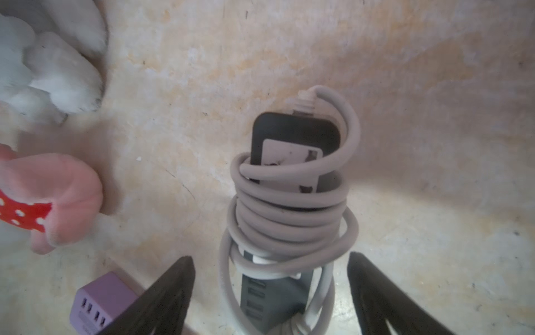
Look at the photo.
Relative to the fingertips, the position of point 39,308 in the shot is lower.
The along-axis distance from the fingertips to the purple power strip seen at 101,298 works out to 6.3 centimetres.
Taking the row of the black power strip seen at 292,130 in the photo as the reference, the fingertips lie below it.
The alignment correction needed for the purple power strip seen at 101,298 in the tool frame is 19.2 centimetres to the left and 13.3 centimetres down.
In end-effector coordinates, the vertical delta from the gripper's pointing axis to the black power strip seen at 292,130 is 5.9 centimetres up.
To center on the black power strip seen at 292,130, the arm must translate right.
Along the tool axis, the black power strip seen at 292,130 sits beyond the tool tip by 3.2 centimetres.
